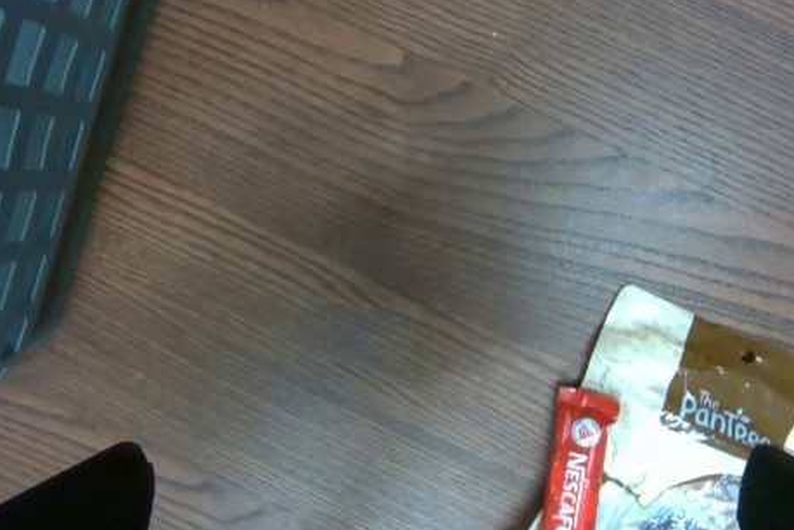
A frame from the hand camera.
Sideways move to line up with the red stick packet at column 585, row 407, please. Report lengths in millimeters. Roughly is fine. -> 80 millimeters right
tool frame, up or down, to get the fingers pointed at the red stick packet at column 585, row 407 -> down
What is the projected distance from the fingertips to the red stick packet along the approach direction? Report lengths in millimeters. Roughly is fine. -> 174 millimeters
